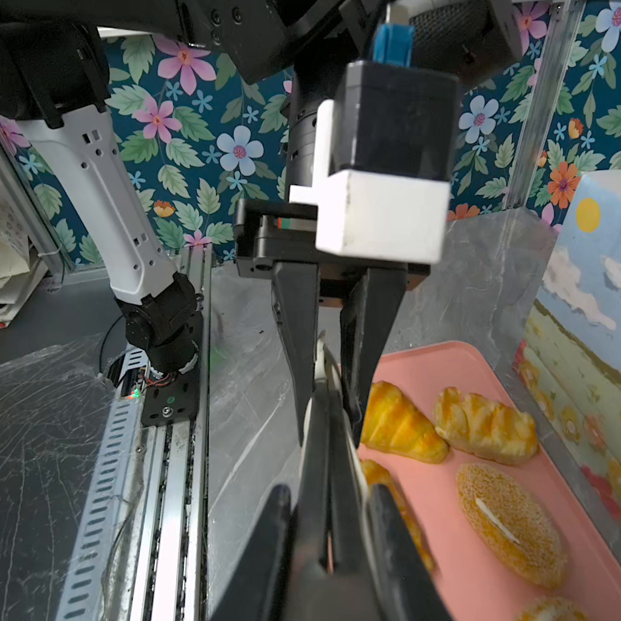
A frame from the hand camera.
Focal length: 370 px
### How far are the fingers' ends from the pink tray at pixel (485, 594)? (in m) Roughly is fine.
0.35 m

